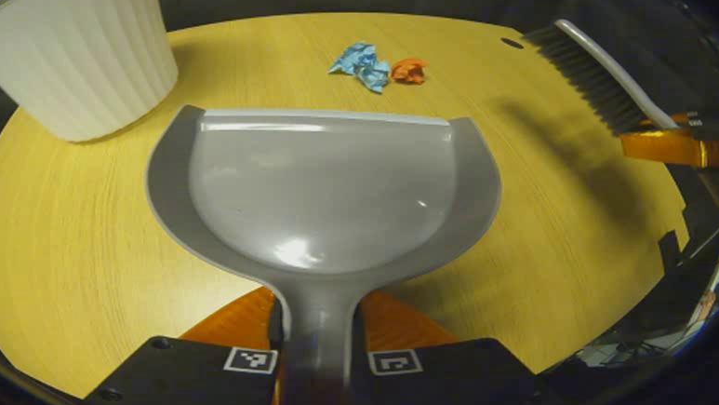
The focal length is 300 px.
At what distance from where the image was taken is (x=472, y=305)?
0.491 feet

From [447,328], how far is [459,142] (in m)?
0.13

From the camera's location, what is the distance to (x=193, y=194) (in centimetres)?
14.9

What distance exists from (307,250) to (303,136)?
8.1 centimetres

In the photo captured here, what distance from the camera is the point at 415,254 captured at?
14.4 centimetres

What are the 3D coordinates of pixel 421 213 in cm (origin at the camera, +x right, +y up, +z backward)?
(3.5, -0.7, -16.3)

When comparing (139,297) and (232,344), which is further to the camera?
(139,297)

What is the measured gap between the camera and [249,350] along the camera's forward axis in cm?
7.3

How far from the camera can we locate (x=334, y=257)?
147 mm

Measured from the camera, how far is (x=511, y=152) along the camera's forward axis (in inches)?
8.58

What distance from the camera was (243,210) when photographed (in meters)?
0.15

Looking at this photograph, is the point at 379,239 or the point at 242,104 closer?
the point at 379,239

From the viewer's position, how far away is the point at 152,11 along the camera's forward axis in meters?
0.14

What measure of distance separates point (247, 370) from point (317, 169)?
0.13 m

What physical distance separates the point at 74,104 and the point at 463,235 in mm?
279

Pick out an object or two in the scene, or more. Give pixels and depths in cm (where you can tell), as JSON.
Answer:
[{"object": "white ribbed garbage bin", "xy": [78, 52]}, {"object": "smaller orange scrap", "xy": [409, 71], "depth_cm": 23.9}, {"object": "crumpled blue paper", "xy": [363, 66], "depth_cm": 22.9}, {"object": "grey dustpan", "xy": [322, 191], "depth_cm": 16.2}]

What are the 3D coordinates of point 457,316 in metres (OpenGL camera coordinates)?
(0.054, -0.070, -0.145)
